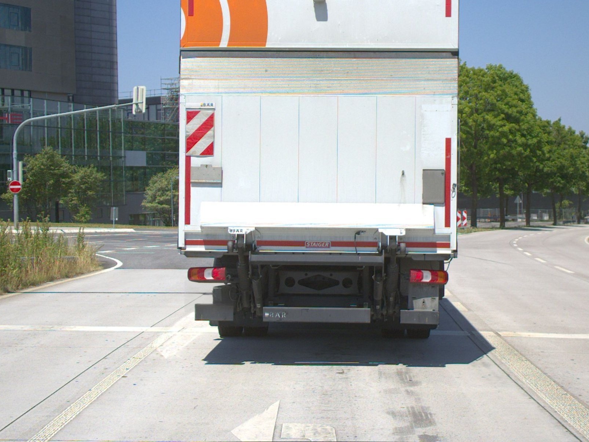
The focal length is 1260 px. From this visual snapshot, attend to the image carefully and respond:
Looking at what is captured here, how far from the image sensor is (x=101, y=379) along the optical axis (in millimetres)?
10901

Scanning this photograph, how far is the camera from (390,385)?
1067cm

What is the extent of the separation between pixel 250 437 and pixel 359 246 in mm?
3331

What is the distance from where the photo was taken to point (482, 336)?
1480cm

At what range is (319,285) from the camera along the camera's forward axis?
39.4 feet

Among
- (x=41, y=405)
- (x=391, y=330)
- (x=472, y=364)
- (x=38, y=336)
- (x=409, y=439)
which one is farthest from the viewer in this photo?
(x=38, y=336)

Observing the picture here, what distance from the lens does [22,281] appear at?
21.7 meters

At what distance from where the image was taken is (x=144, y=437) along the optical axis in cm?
833

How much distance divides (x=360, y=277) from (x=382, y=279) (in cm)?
192

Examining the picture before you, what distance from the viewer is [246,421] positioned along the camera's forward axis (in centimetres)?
889

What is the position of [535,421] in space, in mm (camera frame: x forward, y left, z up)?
(9044, -1730, -1431)

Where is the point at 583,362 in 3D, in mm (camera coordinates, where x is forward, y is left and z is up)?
(12429, -2849, -1387)

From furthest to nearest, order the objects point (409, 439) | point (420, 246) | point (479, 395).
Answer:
point (420, 246) > point (479, 395) > point (409, 439)

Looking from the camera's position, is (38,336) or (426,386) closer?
(426,386)

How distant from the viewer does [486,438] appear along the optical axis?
8344mm

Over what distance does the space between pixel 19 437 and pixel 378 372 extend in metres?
4.12

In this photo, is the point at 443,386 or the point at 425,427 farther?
the point at 443,386

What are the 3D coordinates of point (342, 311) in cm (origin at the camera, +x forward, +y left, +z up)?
(1167, -45, -83)

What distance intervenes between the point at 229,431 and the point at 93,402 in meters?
1.60

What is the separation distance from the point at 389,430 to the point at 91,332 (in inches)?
275

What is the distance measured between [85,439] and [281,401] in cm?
212

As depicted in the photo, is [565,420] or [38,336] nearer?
[565,420]

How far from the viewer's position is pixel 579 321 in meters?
17.1
